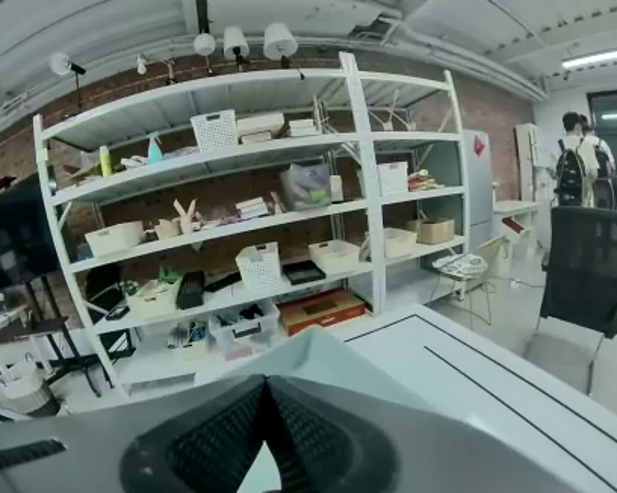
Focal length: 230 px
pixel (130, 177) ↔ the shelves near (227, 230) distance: 63.5 cm
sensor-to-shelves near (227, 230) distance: 126.8 cm
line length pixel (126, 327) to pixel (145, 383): 65.9 cm
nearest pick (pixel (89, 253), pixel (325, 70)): pixel (89, 253)
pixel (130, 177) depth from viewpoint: 100.3 cm
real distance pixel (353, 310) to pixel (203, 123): 162.9 cm
